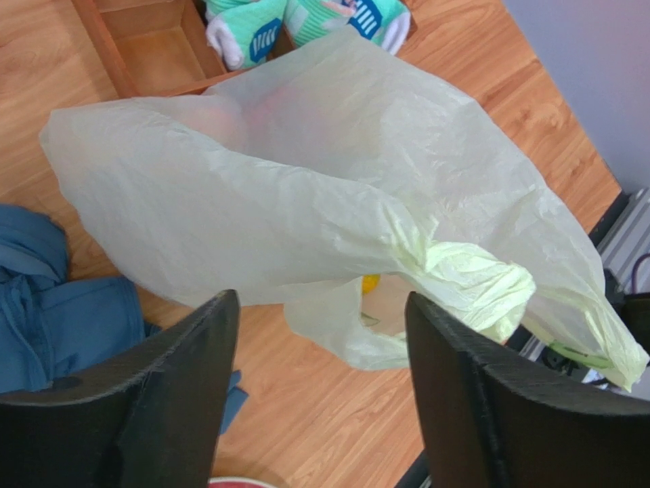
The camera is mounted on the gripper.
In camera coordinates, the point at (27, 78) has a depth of 387 millimeters.
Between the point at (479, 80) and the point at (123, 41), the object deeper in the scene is the point at (479, 80).
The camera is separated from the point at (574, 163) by 684 millimeters.
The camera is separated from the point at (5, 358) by 298 millimeters.
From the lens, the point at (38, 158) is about 379 millimeters away.
